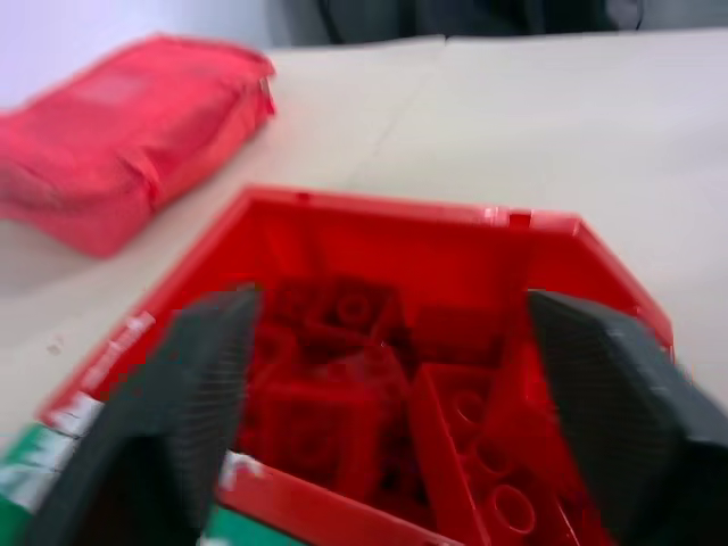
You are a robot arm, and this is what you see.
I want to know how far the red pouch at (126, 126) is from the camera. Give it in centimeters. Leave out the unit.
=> 36.5
